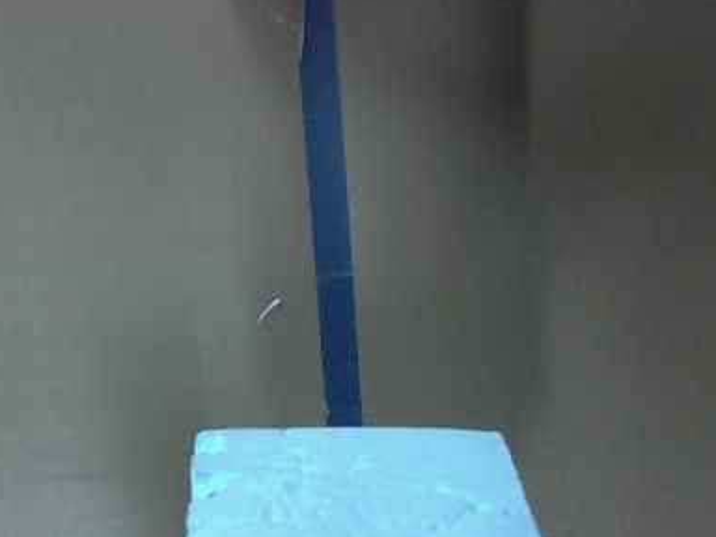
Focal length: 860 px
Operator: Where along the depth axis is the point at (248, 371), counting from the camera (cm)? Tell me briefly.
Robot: 23.0cm, roughly.
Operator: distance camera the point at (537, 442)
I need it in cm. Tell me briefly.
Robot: The depth is 23.8cm.
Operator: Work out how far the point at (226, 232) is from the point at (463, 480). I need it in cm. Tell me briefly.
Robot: Looks like 10.3cm.
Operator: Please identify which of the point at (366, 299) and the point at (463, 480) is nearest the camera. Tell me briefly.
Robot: I'd say the point at (463, 480).
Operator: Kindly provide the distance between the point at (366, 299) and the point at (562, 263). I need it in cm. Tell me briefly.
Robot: It comes to 5.2cm.
